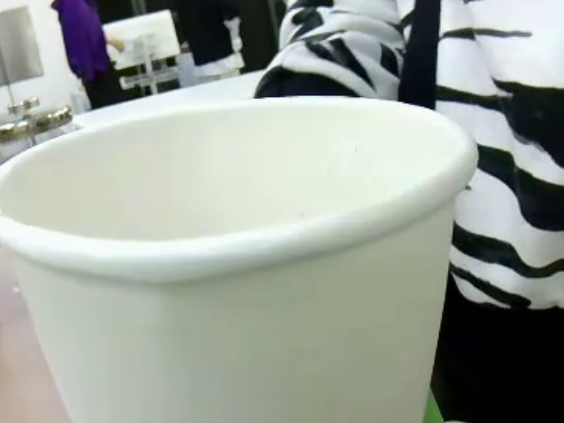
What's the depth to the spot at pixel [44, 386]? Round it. ~36 cm
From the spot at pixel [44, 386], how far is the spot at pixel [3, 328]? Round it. ~13 cm
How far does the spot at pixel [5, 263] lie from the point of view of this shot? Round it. ~61 cm
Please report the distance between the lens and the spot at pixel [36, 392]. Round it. ~36 cm
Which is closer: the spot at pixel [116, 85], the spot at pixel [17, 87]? the spot at pixel [116, 85]
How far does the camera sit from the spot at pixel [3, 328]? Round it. ~46 cm
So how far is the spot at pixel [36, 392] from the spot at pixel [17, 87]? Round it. ~617 cm
